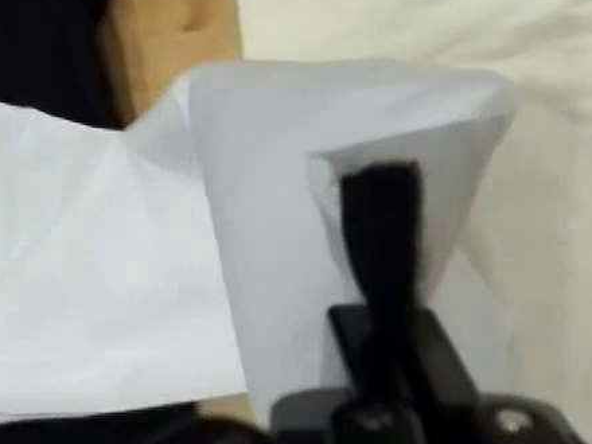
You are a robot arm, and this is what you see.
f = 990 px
Prompt: I want the depth gap: how far behind pixel 259,236 is pixel 211,343?
Response: 33.3 cm.

Prompt: What is the depth value of pixel 314,168?
Response: 17.0 cm.

Prompt: Say the depth of pixel 240,183.
Response: 17.8 cm.

Prompt: Give me the range from the camera to pixel 128,10.
Response: 51.8 cm.

Prompt: Pixel 199,46 closer than 34 cm to the lens? Answer yes or no.
Response: No.

Prompt: How much distance separates the camera from pixel 580,195?
Response: 43.3 cm.

Prompt: How far is pixel 240,183 away from pixel 580,195?
Response: 28.7 cm.

